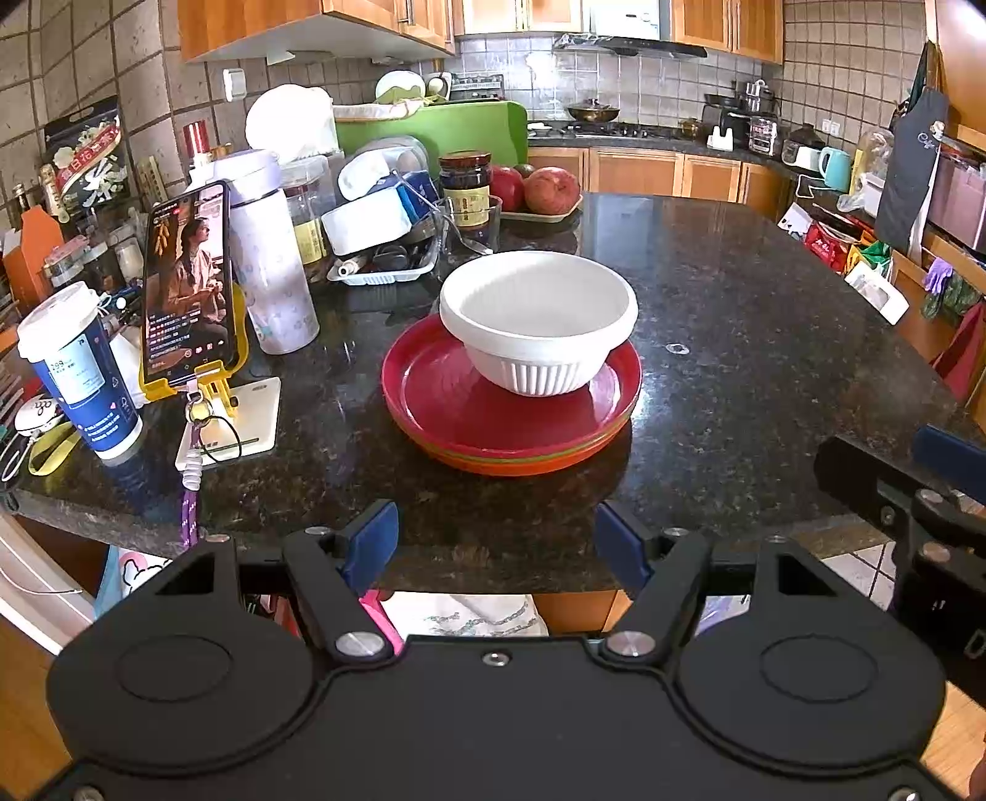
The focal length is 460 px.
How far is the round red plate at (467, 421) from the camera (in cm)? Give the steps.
True size: about 16.7 cm
Edge pixels: (382, 383), (628, 418)
Apparent size = sqrt((628 - 382)^2 + (418 - 383)^2) = 248 px
Distance from the camera = focal length * true size / apparent size = 460 * 16.7 / 248 = 31.0 cm
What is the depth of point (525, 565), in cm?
24.1
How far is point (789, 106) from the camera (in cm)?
210.1
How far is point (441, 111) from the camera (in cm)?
67.3
